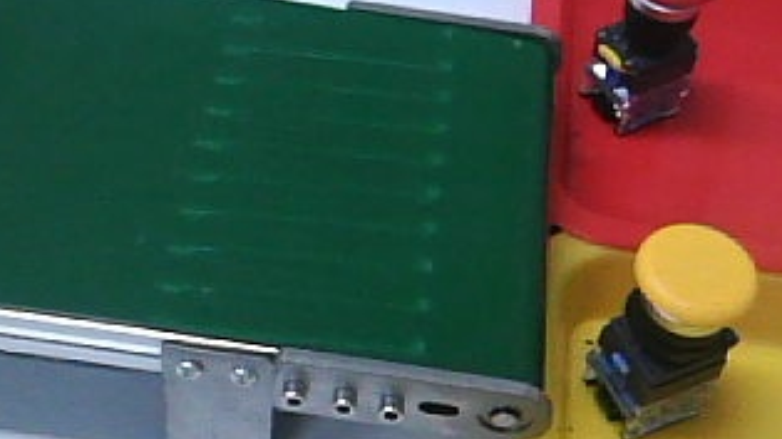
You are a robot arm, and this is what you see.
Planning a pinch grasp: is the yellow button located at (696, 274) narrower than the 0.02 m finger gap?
No.
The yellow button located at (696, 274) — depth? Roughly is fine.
37 cm.
